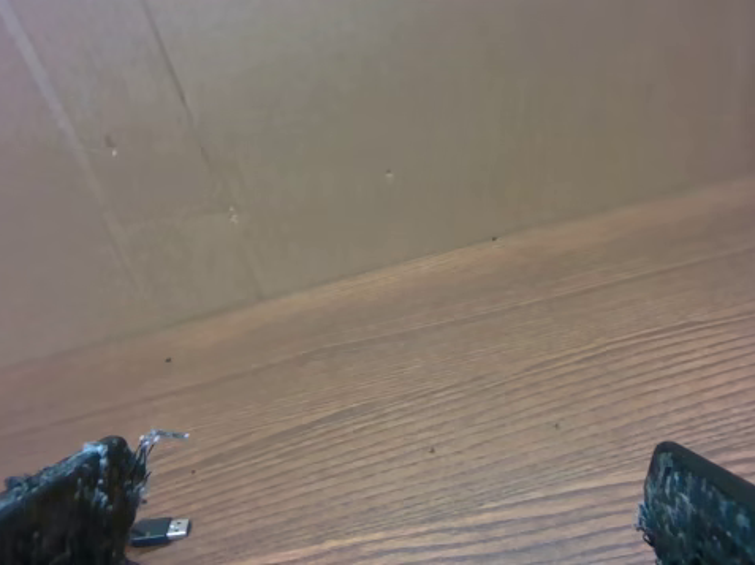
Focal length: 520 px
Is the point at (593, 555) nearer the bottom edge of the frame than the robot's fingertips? yes
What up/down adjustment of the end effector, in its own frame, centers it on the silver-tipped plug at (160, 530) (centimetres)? 22.5 cm down
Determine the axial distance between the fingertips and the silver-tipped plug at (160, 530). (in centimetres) 16.7 cm
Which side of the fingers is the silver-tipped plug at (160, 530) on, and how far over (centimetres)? 16.1 cm left
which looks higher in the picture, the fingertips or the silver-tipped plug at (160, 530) the fingertips
